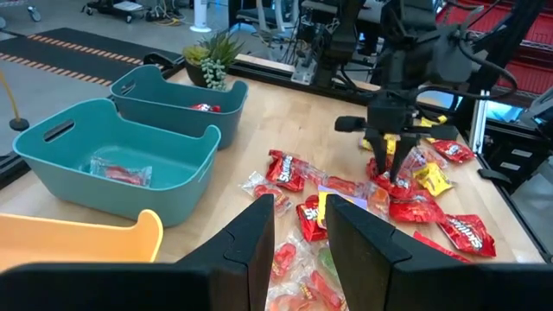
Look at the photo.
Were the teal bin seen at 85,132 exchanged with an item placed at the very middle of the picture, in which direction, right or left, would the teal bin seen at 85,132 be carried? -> right
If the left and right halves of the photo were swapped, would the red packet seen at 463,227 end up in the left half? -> yes
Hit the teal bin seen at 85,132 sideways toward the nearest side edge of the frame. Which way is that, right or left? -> left
